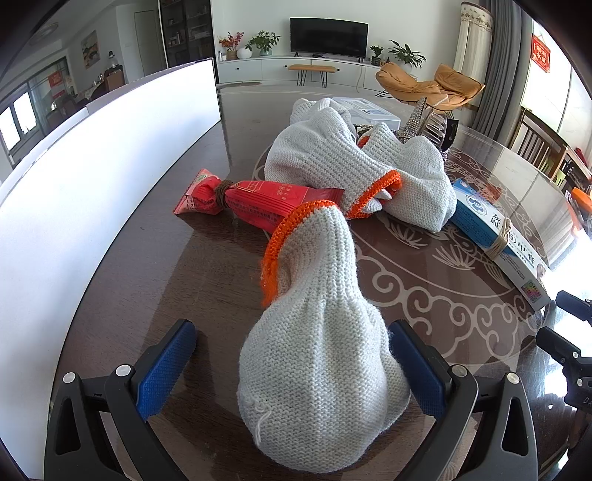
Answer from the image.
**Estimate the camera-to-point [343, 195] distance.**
approx. 129 millimetres

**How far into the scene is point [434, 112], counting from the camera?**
approx. 144 millimetres

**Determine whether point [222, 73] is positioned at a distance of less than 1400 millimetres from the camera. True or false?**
false

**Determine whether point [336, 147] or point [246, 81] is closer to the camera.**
point [336, 147]

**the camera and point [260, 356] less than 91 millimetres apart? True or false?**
true

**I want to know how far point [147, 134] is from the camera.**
approx. 153 millimetres

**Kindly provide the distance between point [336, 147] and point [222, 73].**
approx. 3082 millimetres

